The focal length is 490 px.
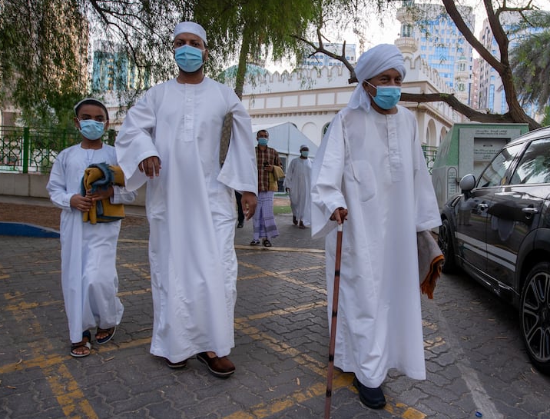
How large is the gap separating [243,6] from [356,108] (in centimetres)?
626

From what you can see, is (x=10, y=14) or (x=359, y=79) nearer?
(x=359, y=79)

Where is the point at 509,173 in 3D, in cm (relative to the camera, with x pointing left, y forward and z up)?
(-219, 460, 34)

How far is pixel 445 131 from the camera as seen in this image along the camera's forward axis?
40.7 meters

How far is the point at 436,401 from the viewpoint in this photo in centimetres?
290

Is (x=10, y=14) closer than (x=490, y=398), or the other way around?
(x=490, y=398)

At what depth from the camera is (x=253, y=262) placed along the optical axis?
7029mm

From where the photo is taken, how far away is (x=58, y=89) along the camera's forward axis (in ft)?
34.7

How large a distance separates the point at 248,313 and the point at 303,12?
21.7ft

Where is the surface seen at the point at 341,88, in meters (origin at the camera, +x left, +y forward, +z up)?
(-5.15, 38.21, 9.41)

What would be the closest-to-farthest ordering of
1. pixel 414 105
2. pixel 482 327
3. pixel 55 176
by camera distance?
pixel 55 176, pixel 482 327, pixel 414 105

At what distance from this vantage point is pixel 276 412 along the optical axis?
271cm

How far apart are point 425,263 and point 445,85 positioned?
3741cm

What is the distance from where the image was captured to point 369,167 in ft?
9.91

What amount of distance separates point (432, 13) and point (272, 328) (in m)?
13.3

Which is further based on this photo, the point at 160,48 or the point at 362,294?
the point at 160,48

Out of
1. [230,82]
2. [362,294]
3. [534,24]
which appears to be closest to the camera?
[362,294]

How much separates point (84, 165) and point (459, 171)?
916 centimetres

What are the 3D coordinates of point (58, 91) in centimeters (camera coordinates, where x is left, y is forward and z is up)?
(465, 1057, 254)

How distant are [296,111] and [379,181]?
123 ft

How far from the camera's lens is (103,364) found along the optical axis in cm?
328

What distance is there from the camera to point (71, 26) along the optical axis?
31.4 feet

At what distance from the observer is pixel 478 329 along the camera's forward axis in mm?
4330
